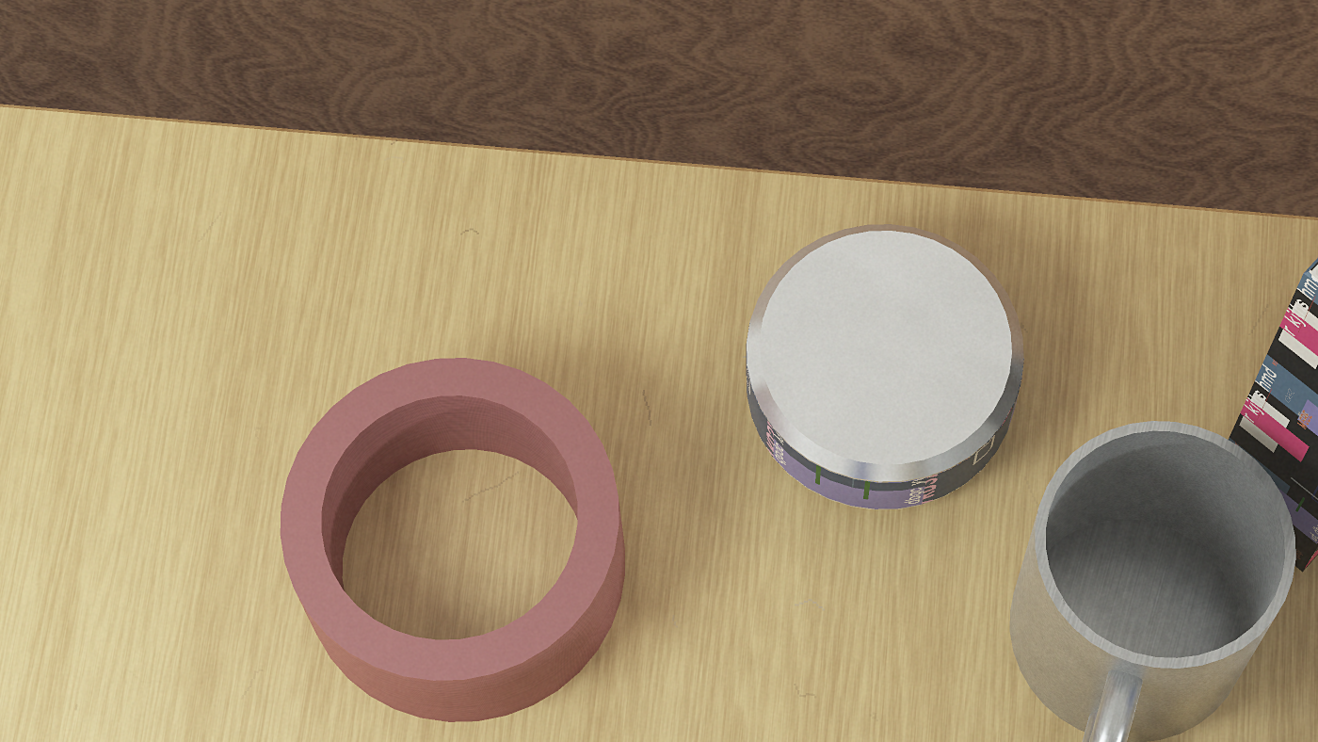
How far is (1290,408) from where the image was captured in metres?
0.810

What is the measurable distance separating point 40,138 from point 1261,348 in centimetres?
40.3

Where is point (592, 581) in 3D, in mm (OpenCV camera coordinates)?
(-19, 61, 849)

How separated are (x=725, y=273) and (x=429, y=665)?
17.4 cm

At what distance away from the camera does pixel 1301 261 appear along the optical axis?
3.057ft

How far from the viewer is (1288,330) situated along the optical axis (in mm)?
774

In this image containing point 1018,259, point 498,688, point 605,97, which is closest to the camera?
point 498,688

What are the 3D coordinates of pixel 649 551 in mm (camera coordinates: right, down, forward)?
(-3, 56, 903)

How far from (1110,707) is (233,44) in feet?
2.258

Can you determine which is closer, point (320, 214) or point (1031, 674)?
point (1031, 674)

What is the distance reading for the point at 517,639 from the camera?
33.21 inches

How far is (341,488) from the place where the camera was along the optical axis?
881 millimetres

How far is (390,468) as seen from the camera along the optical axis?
0.909 metres

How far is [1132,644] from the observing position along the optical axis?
2.898 ft

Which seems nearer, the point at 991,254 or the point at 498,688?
the point at 498,688

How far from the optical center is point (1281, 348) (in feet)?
2.578

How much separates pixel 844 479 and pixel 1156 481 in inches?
3.66

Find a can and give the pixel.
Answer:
(883, 366)
